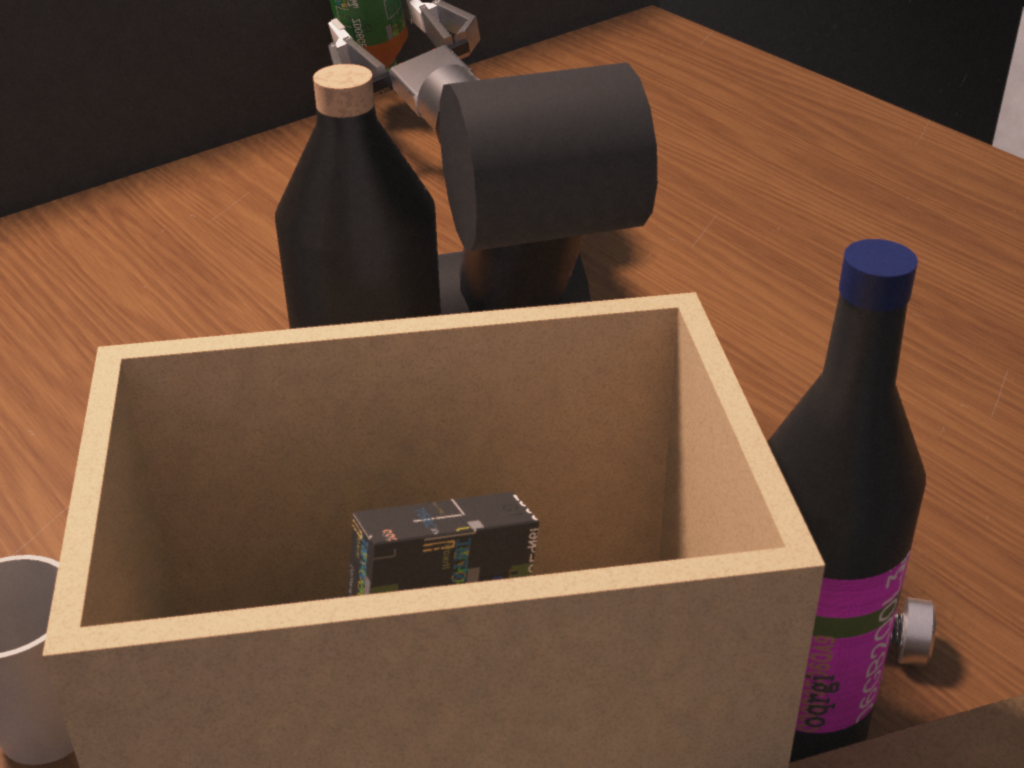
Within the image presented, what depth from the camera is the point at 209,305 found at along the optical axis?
1.076 meters

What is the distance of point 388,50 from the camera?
126.3 cm

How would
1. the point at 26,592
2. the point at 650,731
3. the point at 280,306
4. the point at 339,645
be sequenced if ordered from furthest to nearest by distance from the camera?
1. the point at 280,306
2. the point at 26,592
3. the point at 650,731
4. the point at 339,645

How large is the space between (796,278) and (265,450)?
0.563m

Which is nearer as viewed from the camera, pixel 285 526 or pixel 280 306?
pixel 285 526

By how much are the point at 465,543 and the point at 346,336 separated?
12.0 centimetres

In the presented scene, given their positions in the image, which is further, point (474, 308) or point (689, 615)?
point (474, 308)

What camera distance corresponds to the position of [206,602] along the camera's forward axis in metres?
0.743

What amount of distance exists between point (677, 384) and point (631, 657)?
190 mm

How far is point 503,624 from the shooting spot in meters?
0.515

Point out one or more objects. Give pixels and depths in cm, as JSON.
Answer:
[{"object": "bottle", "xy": [374, 26], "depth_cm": 124.1}]

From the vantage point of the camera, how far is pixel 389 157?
697mm

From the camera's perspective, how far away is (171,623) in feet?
1.644

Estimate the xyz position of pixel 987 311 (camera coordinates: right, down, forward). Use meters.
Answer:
(0.379, -0.058, 1.055)

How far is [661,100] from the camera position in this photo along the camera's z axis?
4.512ft

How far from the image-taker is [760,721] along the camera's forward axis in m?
0.575

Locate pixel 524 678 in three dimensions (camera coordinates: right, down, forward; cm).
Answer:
(0.5, 11.9, 53.6)

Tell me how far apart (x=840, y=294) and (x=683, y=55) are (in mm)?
962
